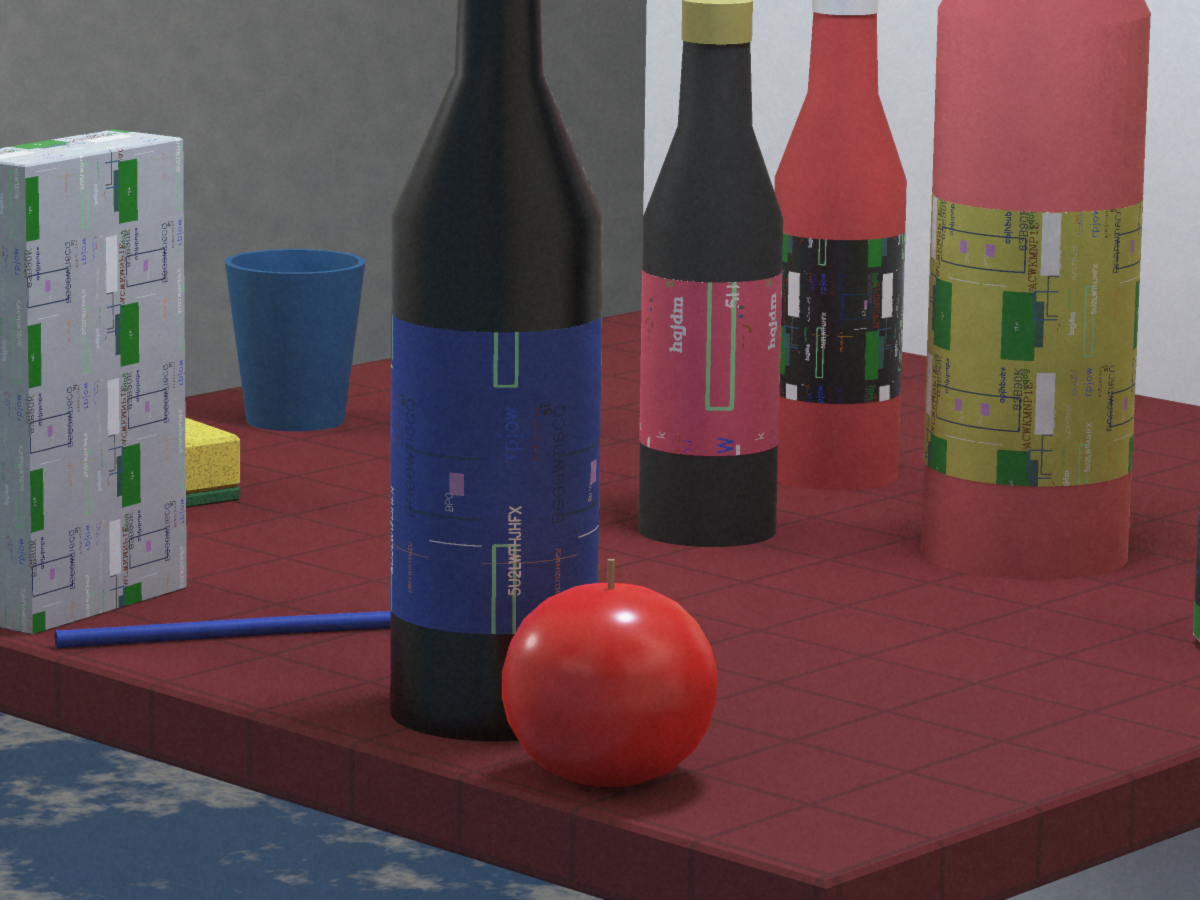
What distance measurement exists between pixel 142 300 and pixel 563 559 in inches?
10.06

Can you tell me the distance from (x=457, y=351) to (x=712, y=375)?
0.316 meters

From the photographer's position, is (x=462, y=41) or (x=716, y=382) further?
(x=716, y=382)

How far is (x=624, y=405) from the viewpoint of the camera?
2.096 m

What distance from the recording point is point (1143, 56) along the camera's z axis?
1.744 meters

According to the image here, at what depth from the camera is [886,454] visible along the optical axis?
193.0 cm

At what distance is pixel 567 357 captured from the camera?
4.940 ft

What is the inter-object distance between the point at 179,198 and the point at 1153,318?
2.033 ft

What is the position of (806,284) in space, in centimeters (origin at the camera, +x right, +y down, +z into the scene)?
(9.3, -7.4, 190.6)

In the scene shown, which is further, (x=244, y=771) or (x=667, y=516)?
(x=667, y=516)

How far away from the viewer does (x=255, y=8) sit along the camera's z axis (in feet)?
17.124

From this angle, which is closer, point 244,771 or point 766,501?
point 244,771

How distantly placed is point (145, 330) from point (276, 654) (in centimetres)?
14.8

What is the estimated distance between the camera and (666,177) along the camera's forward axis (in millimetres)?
1799

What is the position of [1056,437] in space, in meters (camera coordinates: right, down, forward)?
(0.189, -0.005, 1.754)

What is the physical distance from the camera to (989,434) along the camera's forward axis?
1.759 m

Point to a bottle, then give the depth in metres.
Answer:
[711, 304], 1.792 metres

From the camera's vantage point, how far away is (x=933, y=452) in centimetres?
178.5
